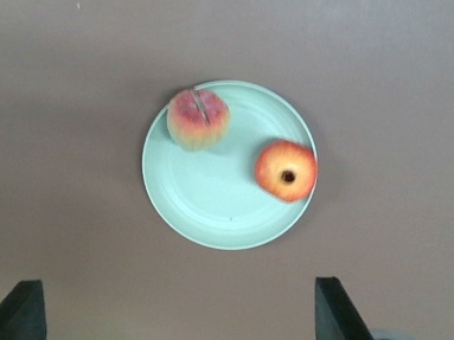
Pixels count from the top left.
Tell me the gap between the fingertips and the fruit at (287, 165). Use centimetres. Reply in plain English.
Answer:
I estimate 39.3 cm.
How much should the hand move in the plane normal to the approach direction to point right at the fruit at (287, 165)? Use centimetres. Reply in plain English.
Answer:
Go 10.5 cm right and 3.7 cm down.
